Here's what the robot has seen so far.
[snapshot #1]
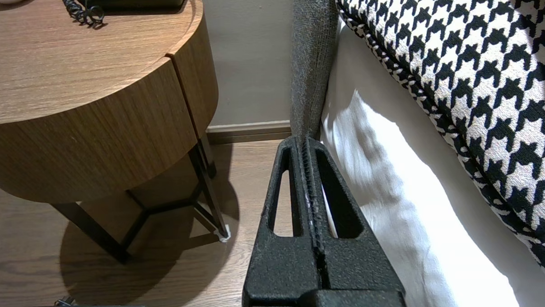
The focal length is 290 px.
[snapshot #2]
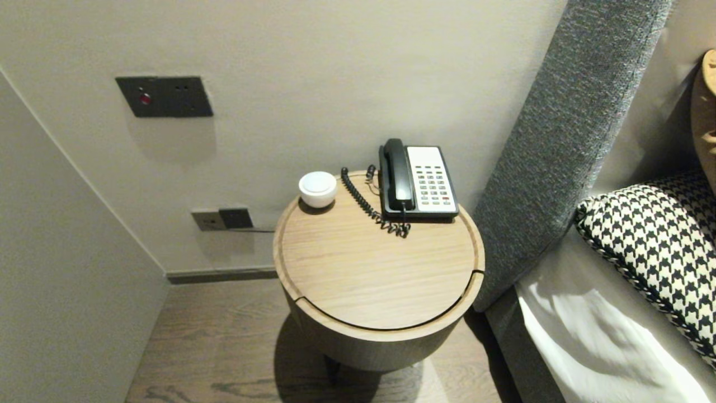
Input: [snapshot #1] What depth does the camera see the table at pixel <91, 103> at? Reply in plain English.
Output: 29.9 cm.
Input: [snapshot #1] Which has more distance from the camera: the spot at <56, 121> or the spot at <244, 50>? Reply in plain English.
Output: I'd go with the spot at <244, 50>.
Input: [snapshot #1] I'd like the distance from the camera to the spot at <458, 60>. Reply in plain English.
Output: Depth: 22.7 cm.
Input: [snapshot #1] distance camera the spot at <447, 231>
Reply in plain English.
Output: It's about 23.8 cm away.
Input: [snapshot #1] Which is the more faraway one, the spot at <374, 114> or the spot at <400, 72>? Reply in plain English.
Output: The spot at <374, 114> is more distant.
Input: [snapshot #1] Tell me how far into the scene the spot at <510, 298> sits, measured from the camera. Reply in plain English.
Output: Looks like 19.6 cm.
